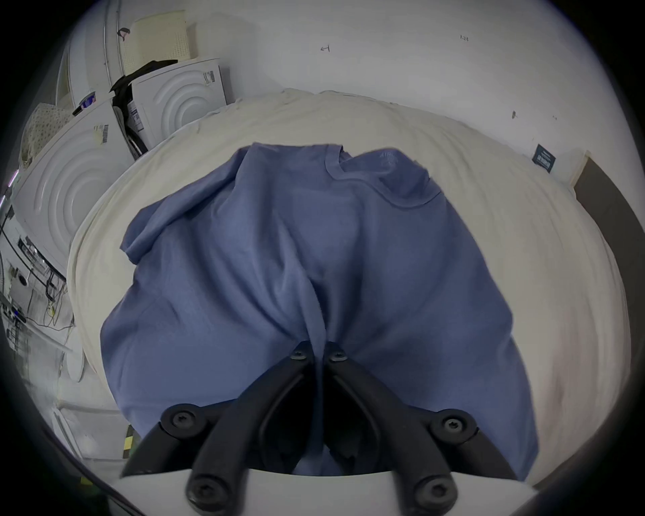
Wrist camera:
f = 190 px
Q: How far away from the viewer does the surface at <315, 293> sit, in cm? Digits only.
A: 12.4
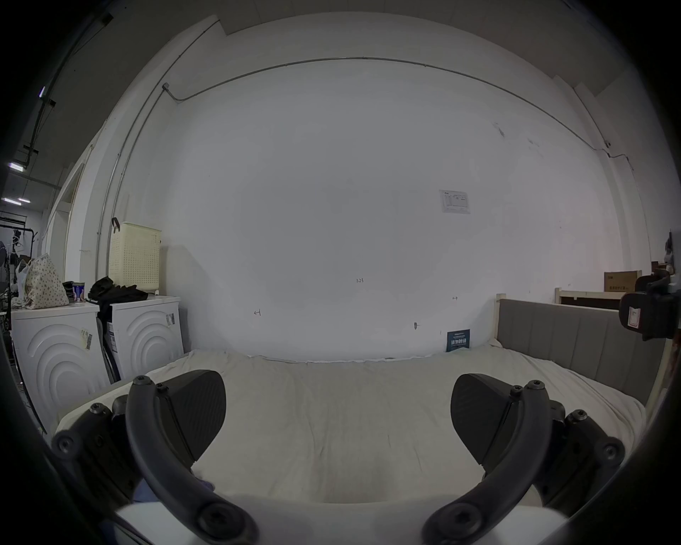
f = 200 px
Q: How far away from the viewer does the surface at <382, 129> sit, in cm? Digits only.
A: 119.6
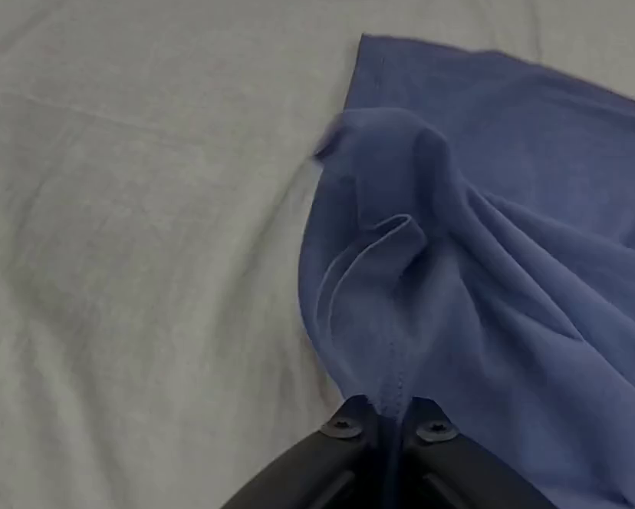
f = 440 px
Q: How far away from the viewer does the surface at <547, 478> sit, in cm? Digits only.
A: 15.0
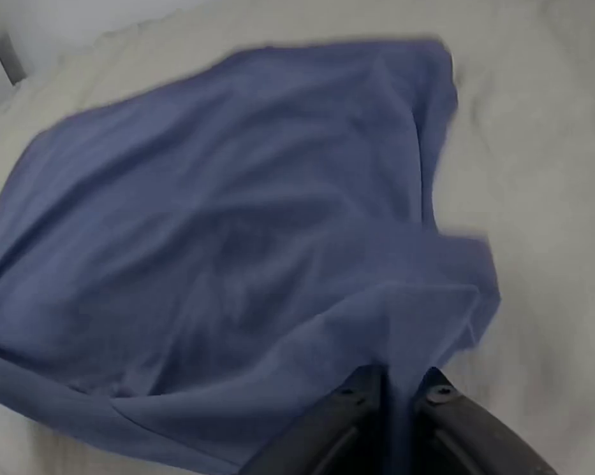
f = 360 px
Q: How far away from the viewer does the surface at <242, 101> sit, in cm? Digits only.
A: 33.0
